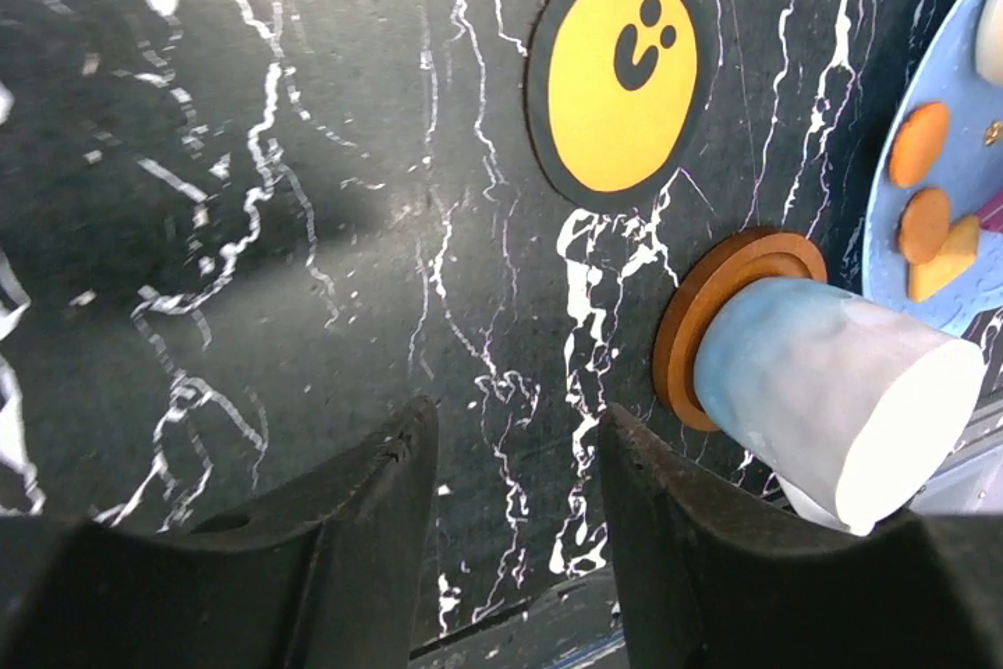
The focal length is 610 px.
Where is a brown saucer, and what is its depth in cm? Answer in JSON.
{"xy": [762, 251], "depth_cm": 28.0}
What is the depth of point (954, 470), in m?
0.578
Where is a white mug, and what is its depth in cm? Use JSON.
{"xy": [840, 386], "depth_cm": 22.5}
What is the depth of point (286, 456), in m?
0.218
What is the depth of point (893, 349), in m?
0.223
